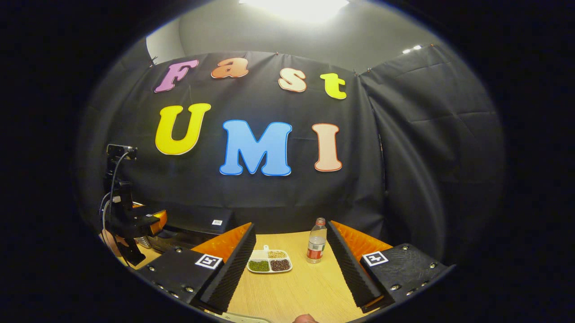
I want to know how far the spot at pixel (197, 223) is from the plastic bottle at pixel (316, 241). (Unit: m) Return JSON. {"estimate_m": 0.383}
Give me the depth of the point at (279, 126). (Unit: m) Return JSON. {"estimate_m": 0.682}
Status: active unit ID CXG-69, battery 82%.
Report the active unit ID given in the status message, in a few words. CXG-69
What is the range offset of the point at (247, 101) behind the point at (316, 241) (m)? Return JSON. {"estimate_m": 0.249}
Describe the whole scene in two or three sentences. A fisheye view shows a light wooden table with a clear bottle and a white divided tray holding small items, framed by two black and orange gripper jaws. Behind the table hangs a black cloth backdrop with large colourful letters spelling "Fast UMI". Another dark device with cables stands at the left.
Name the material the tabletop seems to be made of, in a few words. Light-coloured wood
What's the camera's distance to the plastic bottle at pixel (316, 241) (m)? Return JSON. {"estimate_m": 0.401}
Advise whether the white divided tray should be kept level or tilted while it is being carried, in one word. Level
